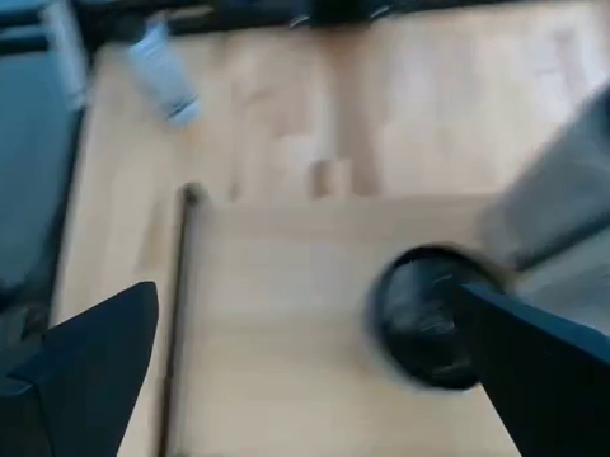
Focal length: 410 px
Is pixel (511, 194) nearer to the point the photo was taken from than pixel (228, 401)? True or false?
true

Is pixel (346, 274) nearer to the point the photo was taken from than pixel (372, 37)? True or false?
true

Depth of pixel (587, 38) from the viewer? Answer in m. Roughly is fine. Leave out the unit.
0.54

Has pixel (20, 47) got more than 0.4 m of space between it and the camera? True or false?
true

